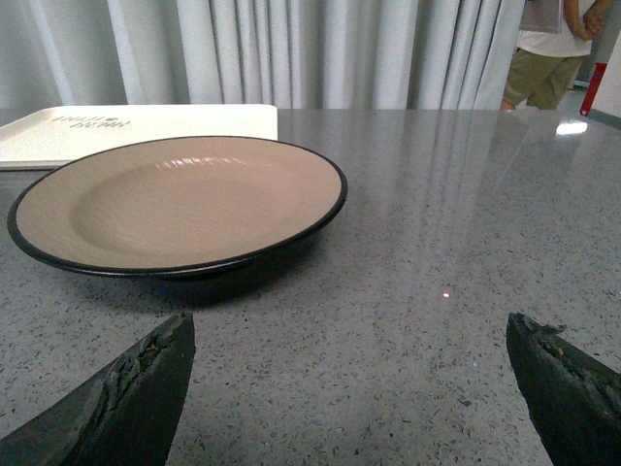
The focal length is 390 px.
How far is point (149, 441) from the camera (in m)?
0.079
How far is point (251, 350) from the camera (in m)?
0.205
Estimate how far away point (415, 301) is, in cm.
24.1
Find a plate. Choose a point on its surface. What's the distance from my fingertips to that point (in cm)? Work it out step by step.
Where the fingertips would meet: at (340, 324), depth ≈ 10.0 cm
Plate: at (199, 204), depth ≈ 31.3 cm
Forward = object depth - fingertip depth = 31.3 - 10.0 = 21.3 cm
Right of the fingertips ≈ -9.8 cm
Down from the fingertips ≈ -4.9 cm
Straight-line distance = √(forward² + right² + down²) = √(21.3² + (-9.8)² + (-4.9)²) = 24.0 cm
